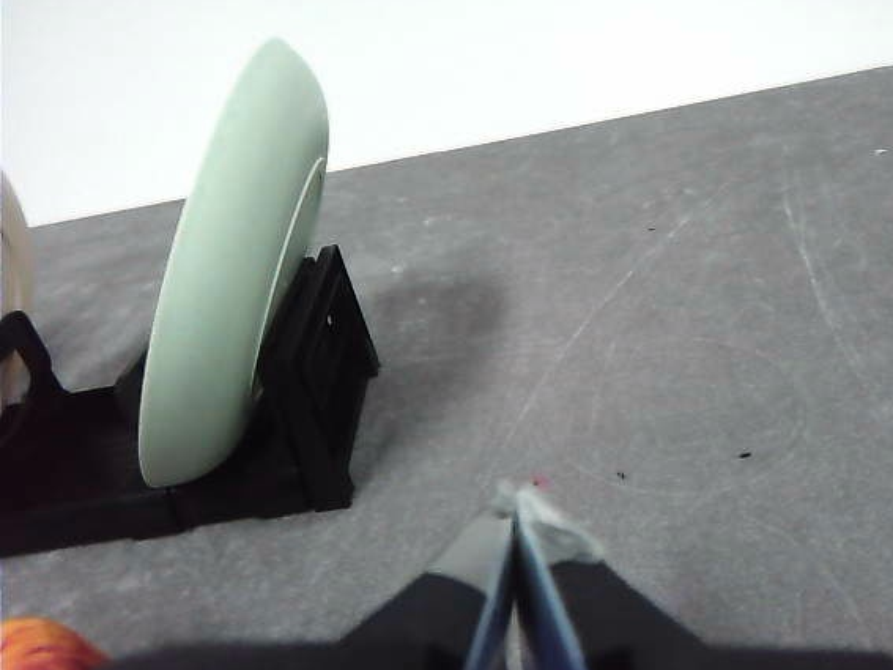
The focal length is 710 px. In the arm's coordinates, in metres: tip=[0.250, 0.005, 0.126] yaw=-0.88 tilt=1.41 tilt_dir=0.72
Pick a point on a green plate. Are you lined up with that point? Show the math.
Green plate: pixel (230, 262)
Where the gripper would land if lowered vertically: below the picture
Error right in the picture ≈ -0.093 m
Error up in the picture ≈ 0.116 m
Picture right, in the arm's axes = (cos(yaw), sin(yaw)) = (cos(-0.88), sin(-0.88)) = (0.637, -0.771)
Picture up, in the arm's axes = (-sin(yaw), cos(yaw)) = (0.771, 0.637)
Move = error right · picture right + error up · picture up = -0.093 · (0.637, -0.771) + 0.116 · (0.771, 0.637) = (0.030, 0.146) m
Target = tip + move = (0.250, 0.005) + (0.030, 0.146) = (0.280, 0.151) m
Length of the move = √(0.030² + 0.146²) = 0.149 m
Lined up (within 0.02 m)? 0.149 ≥ 0.02, so no
